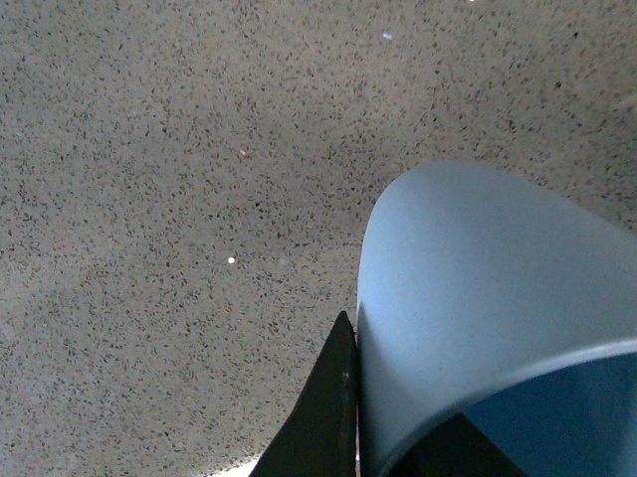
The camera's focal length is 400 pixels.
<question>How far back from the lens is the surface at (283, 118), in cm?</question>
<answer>22.6 cm</answer>
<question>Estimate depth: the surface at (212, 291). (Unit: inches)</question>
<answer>9.3 in</answer>
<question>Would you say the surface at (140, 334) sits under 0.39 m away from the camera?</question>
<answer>yes</answer>
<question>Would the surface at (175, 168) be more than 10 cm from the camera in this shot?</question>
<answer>yes</answer>
